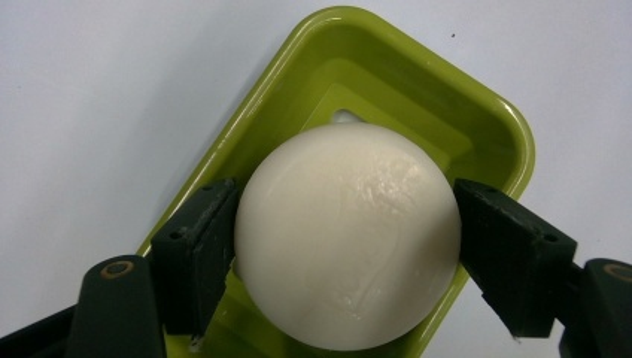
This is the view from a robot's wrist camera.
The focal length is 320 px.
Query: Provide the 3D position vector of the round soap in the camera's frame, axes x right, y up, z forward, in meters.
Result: (0.007, -0.011, 0.076)
